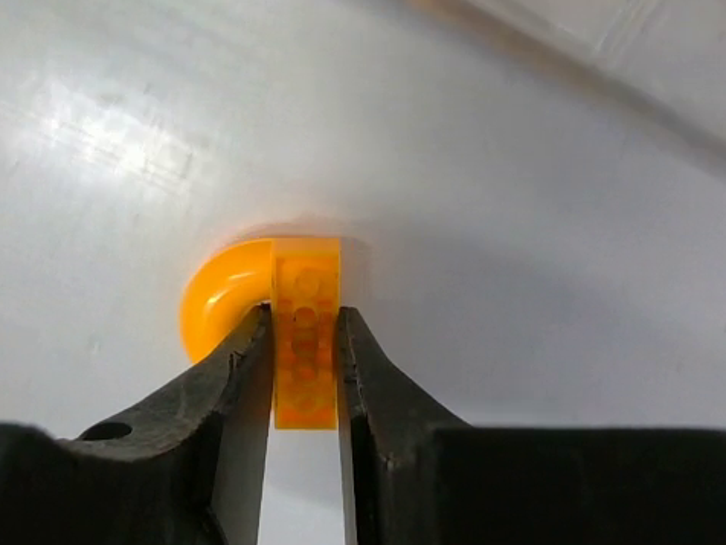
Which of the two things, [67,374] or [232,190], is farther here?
[67,374]

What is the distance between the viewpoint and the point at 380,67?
13.1cm

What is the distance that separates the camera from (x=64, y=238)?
14.6 cm

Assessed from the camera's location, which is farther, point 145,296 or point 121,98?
point 145,296

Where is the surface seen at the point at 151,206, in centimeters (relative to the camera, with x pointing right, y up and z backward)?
(-5.2, 1.6, -14.3)

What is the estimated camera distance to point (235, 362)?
0.106 m

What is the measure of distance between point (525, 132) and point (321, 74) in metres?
0.048

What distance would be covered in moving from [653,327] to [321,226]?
0.090m

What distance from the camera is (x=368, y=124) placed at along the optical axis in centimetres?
13.6

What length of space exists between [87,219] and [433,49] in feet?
0.302

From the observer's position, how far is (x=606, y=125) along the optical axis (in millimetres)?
138

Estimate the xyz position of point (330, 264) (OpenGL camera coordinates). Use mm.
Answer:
(-8, 2, -136)

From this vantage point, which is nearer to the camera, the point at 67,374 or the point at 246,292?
the point at 246,292

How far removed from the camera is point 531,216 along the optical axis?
14.6 cm

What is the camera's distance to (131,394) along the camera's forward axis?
0.166 meters

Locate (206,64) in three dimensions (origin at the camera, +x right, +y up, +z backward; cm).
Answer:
(-3.5, 4.6, -12.9)

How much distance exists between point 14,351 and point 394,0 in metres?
0.134

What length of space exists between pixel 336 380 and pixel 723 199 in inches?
4.25

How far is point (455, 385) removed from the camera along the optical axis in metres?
0.166

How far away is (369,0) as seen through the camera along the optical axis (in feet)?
0.410

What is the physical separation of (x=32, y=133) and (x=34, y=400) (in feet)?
0.255
